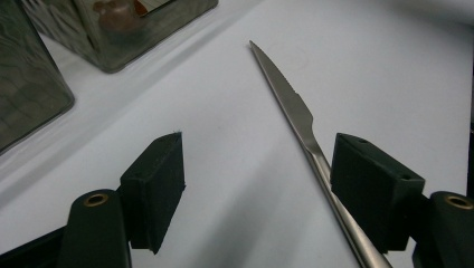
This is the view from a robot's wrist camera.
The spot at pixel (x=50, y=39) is 0.000 meters above the table.
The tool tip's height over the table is 0.049 meters.
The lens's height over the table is 0.146 meters.
